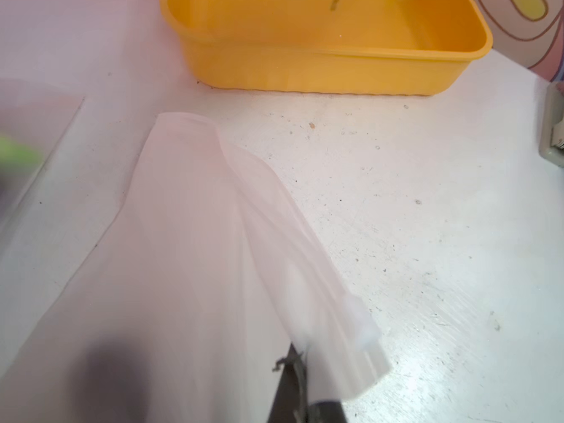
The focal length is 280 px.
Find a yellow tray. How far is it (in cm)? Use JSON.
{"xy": [392, 36], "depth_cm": 40.4}
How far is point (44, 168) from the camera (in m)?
0.246
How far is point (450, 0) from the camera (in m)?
0.365
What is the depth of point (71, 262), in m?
0.217
